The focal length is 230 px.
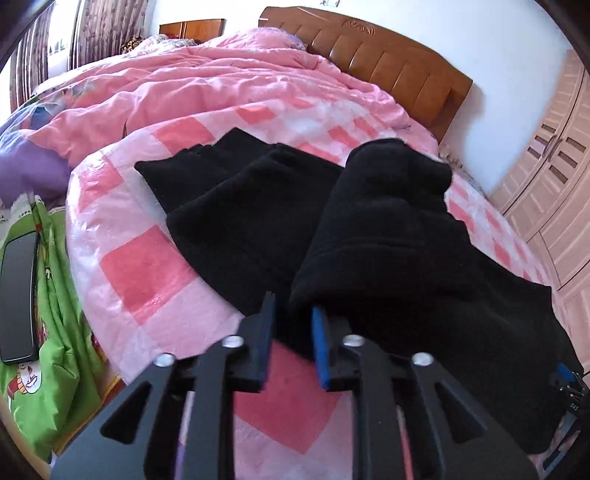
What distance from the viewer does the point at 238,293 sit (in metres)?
0.125

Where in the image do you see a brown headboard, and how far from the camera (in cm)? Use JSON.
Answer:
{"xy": [387, 63], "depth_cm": 109.3}

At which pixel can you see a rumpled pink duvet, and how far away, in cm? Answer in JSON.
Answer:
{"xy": [192, 85], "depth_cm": 32.0}

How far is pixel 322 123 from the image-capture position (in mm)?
320

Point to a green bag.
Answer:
(48, 332)

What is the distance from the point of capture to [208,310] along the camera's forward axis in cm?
11.8

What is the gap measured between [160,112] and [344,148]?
306mm

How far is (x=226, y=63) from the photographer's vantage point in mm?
642

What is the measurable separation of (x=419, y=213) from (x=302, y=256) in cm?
9.0

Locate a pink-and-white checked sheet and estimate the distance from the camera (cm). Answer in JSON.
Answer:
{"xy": [148, 273], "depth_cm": 11.6}

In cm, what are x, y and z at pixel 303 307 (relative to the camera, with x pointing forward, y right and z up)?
(10.9, 0.5, -3.1)

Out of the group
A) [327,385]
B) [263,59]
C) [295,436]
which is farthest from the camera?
[263,59]

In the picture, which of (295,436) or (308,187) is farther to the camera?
(308,187)

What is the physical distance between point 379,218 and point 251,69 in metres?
0.827

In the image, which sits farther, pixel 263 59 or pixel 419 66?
pixel 419 66

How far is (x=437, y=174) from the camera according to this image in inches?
6.60

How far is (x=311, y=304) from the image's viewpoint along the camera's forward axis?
10.7 centimetres

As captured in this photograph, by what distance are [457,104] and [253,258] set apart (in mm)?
1755

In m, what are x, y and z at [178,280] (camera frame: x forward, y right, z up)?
(0.122, -0.068, -0.022)

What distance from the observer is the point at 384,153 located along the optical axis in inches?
6.58

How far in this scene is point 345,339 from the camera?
78 millimetres
